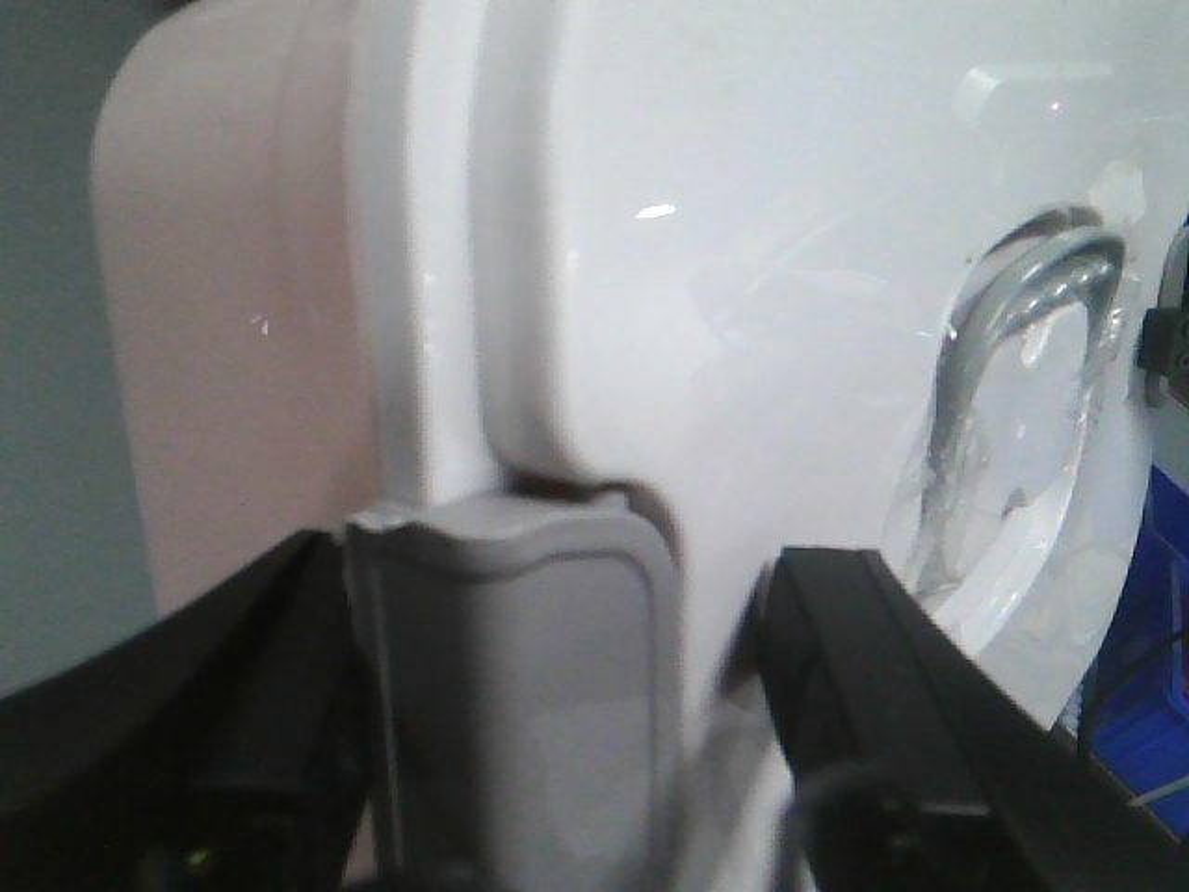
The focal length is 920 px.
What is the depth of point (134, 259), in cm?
12.3
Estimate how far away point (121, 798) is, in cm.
6.5
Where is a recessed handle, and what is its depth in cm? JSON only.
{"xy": [1022, 372], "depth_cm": 19.7}
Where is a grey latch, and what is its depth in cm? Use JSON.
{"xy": [511, 651], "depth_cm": 8.4}
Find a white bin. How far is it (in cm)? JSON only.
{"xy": [744, 279], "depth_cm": 10.7}
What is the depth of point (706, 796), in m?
0.117
